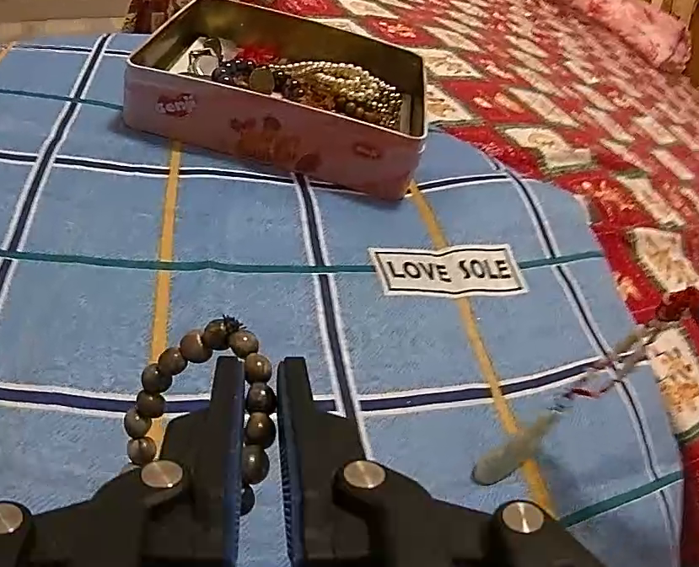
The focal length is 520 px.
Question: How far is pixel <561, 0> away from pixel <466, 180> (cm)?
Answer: Straight line: 185.1 cm.

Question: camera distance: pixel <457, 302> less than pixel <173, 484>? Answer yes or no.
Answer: no

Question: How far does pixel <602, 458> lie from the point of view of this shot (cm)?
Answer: Depth: 22.2 cm.

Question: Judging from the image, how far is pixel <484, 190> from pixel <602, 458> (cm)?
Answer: Approximately 19.7 cm.

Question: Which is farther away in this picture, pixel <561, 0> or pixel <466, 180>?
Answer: Pixel <561, 0> is further away.

